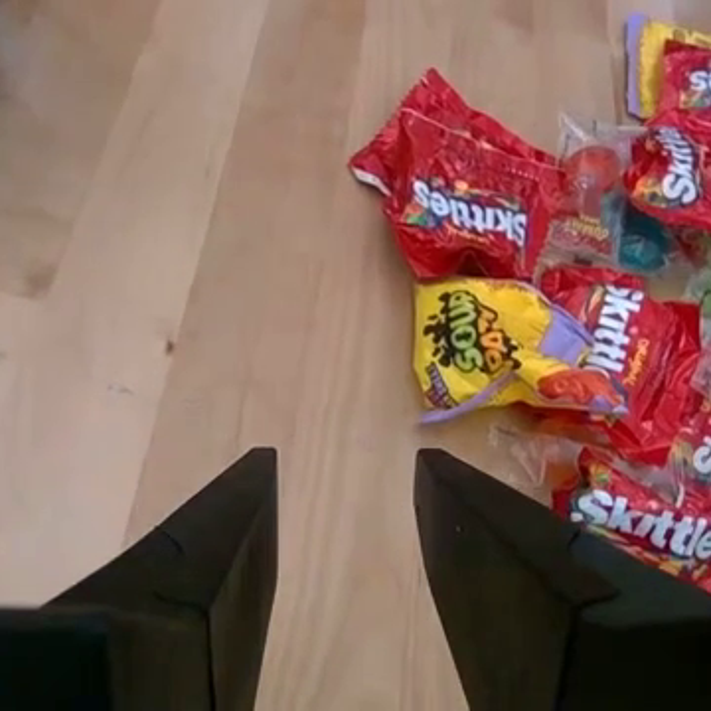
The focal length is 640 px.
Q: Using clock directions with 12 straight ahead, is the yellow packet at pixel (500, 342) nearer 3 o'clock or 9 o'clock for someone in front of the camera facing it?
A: 9 o'clock
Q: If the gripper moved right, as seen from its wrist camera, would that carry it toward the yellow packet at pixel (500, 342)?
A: yes
